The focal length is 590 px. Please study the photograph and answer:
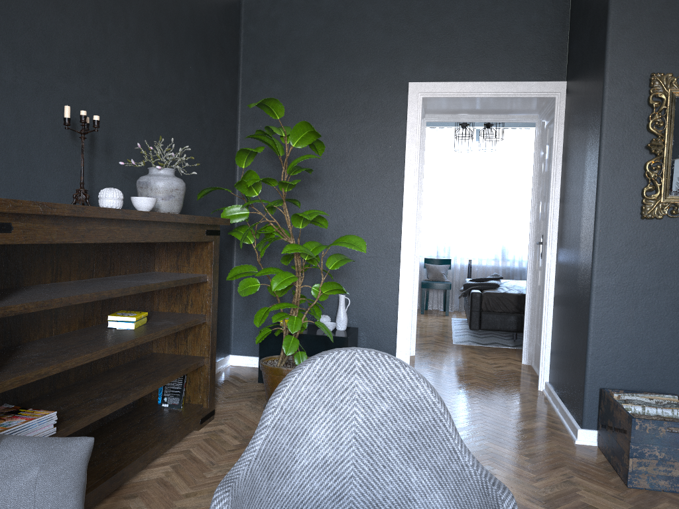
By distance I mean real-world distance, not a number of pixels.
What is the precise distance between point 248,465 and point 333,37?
3947 mm

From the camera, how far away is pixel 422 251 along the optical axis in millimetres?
9012

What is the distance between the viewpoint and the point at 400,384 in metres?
1.48

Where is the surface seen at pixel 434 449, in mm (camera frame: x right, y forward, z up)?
(231, 1426, -451)

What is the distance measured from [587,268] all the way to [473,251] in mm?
5606

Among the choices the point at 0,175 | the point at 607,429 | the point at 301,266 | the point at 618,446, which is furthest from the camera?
the point at 301,266

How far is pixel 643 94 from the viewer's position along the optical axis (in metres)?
3.15

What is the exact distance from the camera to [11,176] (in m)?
2.33

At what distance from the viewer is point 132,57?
10.4ft

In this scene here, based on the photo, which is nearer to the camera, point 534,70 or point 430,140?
point 534,70

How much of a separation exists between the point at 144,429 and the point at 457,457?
2034 mm

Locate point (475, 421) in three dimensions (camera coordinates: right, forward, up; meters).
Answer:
(0.83, 3.59, -0.96)

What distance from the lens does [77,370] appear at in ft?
9.00

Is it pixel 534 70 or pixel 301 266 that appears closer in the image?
pixel 301 266

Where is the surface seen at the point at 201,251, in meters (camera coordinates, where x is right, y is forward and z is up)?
(-0.79, 3.36, 0.07)

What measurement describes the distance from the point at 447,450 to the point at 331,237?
3326 mm

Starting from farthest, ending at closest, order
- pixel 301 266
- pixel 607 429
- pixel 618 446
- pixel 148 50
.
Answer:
pixel 301 266 > pixel 148 50 > pixel 607 429 > pixel 618 446

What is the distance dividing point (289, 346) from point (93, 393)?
45.6 inches

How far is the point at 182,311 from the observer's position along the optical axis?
3.40 m

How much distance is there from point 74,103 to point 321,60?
2.35m

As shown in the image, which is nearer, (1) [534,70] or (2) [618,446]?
(2) [618,446]

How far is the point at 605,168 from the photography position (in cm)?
320

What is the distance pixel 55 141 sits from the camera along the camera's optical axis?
258 cm
